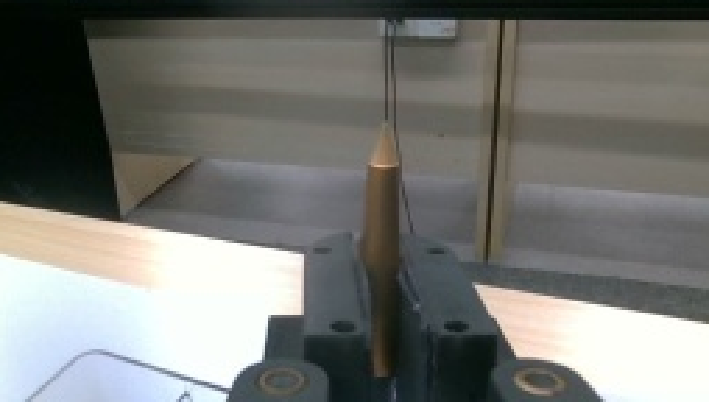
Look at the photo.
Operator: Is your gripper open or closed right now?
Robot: Closed around an object
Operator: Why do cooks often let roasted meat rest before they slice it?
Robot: Resting helps the meat keep more of its juices when it is cut.
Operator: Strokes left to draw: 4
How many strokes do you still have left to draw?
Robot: I have 4 strokes left to draw.
Operator: Does the point at column 168, row 82 lie farther from the camera than the held pencil seen at column 381, row 249? Write 1 for yes and 0 for no.
Robot: 1
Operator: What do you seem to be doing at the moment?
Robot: I seem to be holding a pointed, pencil-like object upright over a white surface on the table, perhaps to draw or to place it.
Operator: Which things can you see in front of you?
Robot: I can see a pointed gold-brown pencil-like object, dark gripper jaws, a light wooden table with a white surface on it, some cables and beige panels behind.
